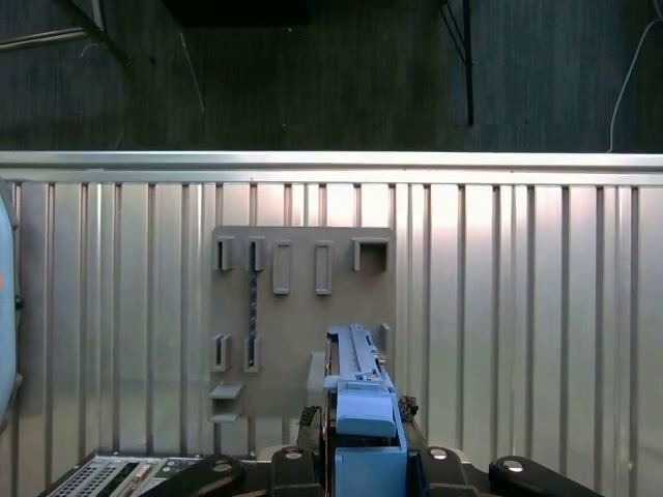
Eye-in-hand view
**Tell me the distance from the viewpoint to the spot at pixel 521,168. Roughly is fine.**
Approximately 47 centimetres.

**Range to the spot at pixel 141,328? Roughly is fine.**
Approximately 47 centimetres.

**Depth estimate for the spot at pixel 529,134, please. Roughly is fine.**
128 centimetres.

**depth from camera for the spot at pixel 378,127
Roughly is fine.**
The spot at pixel 378,127 sits about 128 centimetres away.

